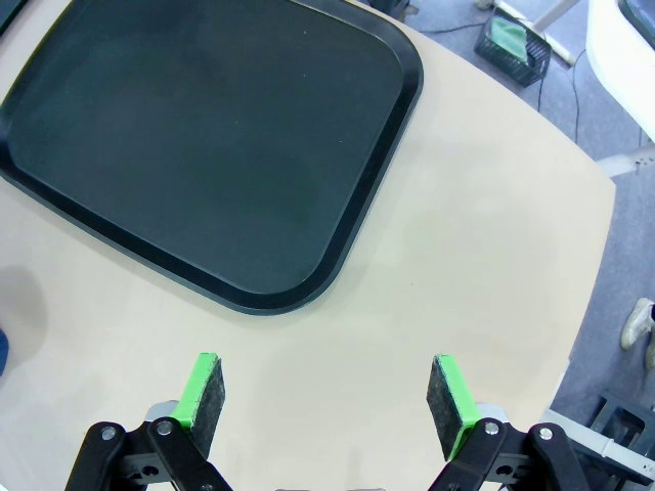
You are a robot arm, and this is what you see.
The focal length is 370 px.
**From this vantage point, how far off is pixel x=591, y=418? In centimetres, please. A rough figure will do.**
122 cm

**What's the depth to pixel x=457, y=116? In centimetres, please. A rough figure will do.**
29 cm

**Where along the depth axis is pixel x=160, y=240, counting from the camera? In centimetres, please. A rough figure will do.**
25 cm

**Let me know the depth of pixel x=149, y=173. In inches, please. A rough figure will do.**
10 in

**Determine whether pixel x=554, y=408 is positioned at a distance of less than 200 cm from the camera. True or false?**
True

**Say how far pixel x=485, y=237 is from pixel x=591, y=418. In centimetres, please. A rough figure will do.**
158 cm

